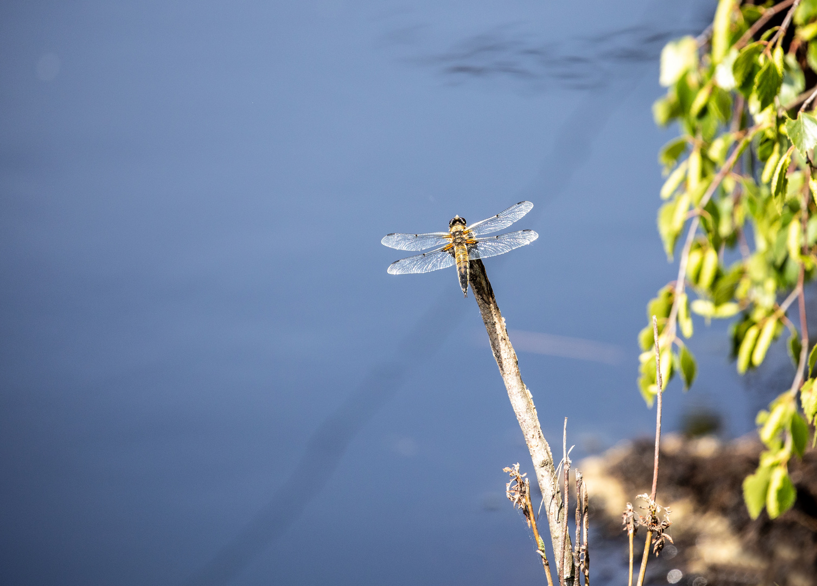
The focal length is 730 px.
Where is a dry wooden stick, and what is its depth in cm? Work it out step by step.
Pixel: (523, 413)
Edge pixels: (476, 259), (572, 585)
Span in the image = √((572 − 476)² + (585 − 259)²) = 340 px
Actual span ≈ 14.8 cm
Depth = focal length × actual span / span in the image = 730 × 14.8 / 340 = 31.8 cm
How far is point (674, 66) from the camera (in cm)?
40.7
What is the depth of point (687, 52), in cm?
40.5
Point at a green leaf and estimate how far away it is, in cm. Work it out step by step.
Pixel: (780, 180)
Edge pixels: (778, 212), (789, 148)
Span in the image = √((789 − 778)² + (212 − 148)²) = 65 px
Actual span ≈ 2.8 cm
Depth = focal length × actual span / span in the image = 730 × 2.8 / 65 = 31.4 cm
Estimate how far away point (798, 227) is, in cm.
40.4
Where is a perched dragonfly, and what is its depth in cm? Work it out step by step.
Pixel: (461, 243)
Edge pixels: (389, 265), (533, 230)
Span in the image = √((533 − 389)² + (265 − 230)²) = 148 px
Actual span ≈ 8.2 cm
Depth = focal length × actual span / span in the image = 730 × 8.2 / 148 = 40.4 cm
